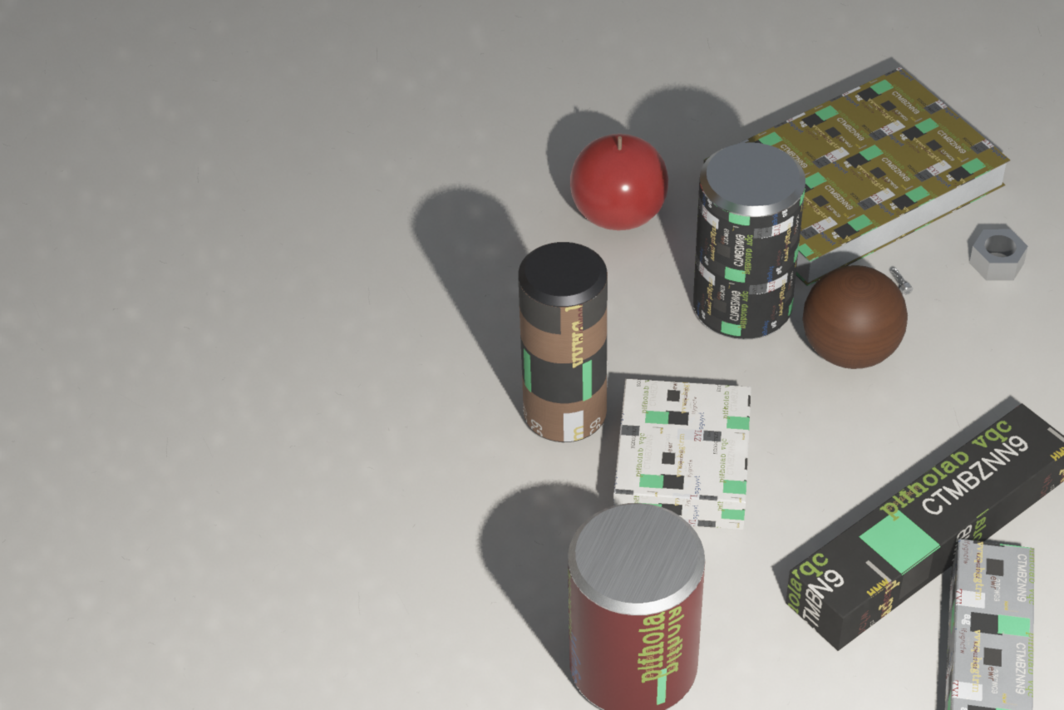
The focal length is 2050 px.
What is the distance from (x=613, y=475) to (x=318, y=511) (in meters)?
0.184

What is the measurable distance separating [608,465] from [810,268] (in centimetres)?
20.8

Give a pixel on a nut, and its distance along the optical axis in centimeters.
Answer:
(1000,245), 139.4 centimeters

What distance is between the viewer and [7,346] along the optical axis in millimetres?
1363

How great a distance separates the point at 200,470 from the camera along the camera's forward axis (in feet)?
4.229

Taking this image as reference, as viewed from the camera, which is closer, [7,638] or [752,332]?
[7,638]

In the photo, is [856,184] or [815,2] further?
[815,2]

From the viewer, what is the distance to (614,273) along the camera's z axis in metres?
1.395

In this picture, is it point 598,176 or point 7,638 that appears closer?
point 7,638

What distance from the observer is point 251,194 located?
1454mm

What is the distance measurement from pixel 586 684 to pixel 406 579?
0.139 metres

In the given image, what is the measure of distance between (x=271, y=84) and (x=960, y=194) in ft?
1.682

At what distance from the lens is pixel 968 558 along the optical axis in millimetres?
1185

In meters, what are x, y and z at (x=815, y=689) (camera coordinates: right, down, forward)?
(0.162, 0.191, 1.172)

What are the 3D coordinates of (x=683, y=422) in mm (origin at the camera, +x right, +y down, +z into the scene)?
(94, 42, 1269)

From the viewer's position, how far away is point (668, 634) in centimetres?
110.3

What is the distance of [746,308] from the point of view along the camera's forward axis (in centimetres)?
132.3

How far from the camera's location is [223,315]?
137.7 cm

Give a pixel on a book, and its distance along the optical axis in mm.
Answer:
(880, 169), 1421 mm
